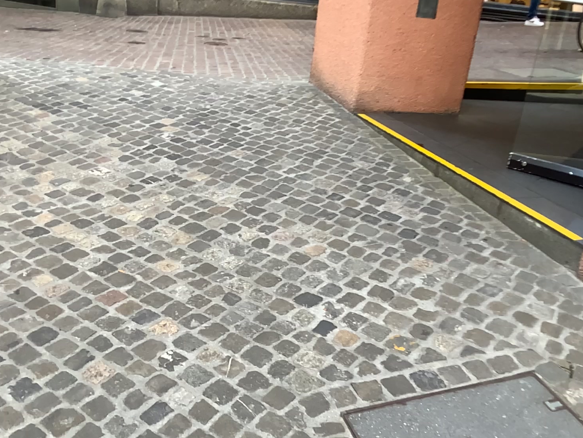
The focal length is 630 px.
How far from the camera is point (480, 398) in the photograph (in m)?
2.04

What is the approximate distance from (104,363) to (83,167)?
1.77 metres

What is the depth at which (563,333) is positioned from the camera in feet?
7.83

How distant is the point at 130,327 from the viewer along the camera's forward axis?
7.49ft

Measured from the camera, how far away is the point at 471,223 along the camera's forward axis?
10.5 ft

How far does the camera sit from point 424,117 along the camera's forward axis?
4851mm

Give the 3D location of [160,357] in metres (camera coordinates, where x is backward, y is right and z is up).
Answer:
(-2.14, -0.45, -0.47)

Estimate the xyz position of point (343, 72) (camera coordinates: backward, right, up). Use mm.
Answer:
(-4822, 402, 1115)

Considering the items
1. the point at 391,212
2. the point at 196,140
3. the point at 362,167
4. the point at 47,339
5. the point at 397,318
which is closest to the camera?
the point at 47,339

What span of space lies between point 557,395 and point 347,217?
1.39m

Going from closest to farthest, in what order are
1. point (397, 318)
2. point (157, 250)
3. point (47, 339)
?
point (47, 339) < point (397, 318) < point (157, 250)

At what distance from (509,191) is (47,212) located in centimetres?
234

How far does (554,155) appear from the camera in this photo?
394cm

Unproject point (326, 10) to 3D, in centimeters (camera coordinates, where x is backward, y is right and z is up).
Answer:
(-498, 27, 164)

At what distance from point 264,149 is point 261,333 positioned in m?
1.89

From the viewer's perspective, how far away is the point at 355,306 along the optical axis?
2.48 metres

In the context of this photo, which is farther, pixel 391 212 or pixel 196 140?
pixel 196 140

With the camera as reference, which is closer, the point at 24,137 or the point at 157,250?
the point at 157,250

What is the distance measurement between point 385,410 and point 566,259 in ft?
4.62

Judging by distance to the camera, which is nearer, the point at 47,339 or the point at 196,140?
the point at 47,339

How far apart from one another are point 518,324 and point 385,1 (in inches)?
113

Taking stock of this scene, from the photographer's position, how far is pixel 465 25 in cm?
472

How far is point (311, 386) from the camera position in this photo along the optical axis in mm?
2048
